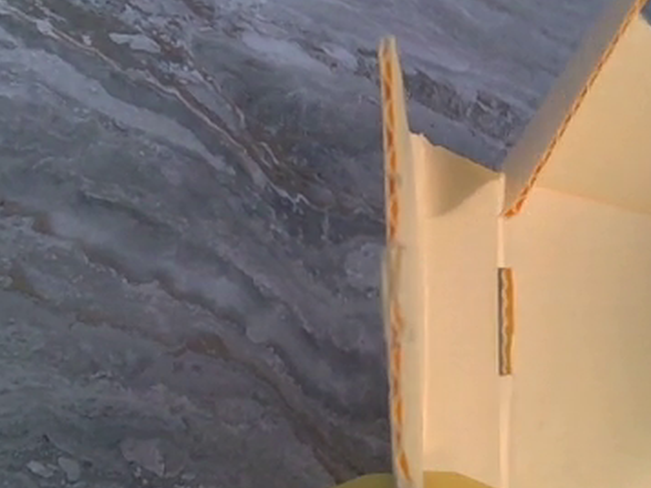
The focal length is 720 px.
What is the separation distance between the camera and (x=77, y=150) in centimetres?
20.5

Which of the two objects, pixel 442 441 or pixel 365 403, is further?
pixel 365 403

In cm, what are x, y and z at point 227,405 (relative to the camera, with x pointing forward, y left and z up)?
(17.9, 2.4, -4.0)

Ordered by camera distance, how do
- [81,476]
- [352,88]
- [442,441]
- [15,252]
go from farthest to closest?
[352,88], [15,252], [81,476], [442,441]

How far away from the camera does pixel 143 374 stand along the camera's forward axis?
6.85 inches

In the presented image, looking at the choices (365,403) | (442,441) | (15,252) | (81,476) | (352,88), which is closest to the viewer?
(442,441)

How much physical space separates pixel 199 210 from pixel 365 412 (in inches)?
2.98

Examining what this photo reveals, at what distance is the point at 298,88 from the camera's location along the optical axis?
10.90 inches

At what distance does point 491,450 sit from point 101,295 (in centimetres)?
10.5

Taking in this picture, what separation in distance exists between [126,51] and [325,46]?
0.308 feet

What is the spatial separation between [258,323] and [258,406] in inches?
0.99

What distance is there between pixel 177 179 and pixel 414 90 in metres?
0.144

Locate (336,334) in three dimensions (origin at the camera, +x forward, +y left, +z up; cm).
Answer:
(21.1, -0.4, -2.6)

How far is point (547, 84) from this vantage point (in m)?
0.405

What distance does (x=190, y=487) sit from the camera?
0.533ft

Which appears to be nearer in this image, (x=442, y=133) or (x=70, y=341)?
(x=70, y=341)

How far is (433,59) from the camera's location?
0.349m

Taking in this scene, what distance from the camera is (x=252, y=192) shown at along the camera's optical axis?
23.0cm

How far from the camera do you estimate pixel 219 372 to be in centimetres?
18.4

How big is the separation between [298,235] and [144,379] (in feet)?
0.240

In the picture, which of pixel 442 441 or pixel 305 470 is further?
pixel 305 470

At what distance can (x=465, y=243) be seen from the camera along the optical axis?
12.1 centimetres

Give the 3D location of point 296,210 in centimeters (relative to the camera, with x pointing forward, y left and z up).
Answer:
(23.5, 0.9, 1.1)
